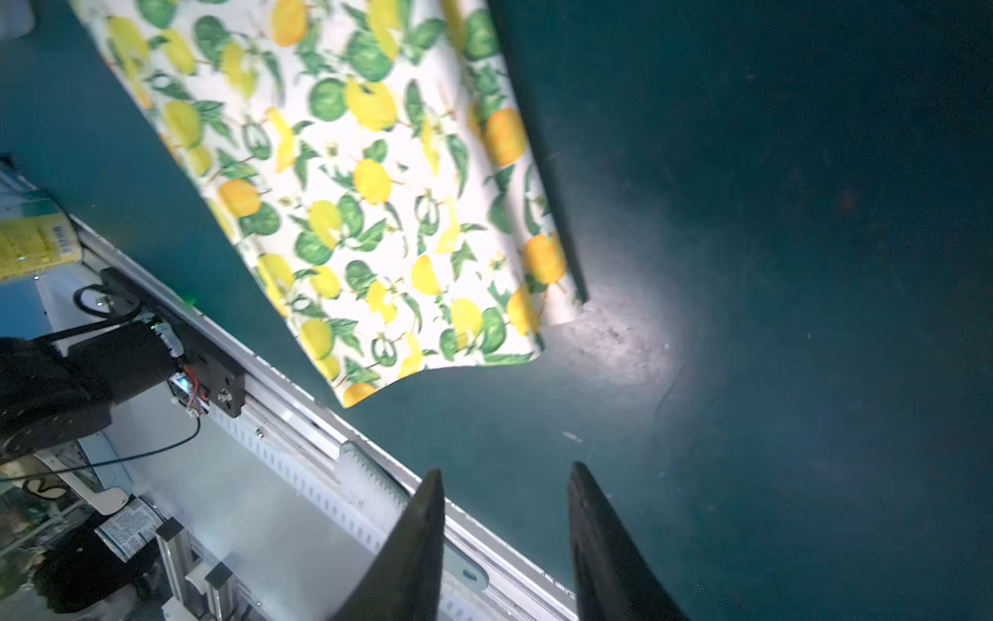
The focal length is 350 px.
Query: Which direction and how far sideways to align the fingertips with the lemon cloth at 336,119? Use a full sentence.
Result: The off-center distance of the lemon cloth at 336,119 from the gripper centerline is 3.1in to the left.
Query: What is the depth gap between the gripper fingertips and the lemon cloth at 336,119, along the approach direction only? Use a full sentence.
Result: Along the tool axis, the lemon cloth at 336,119 sits beyond the tool tip by 5.0in.
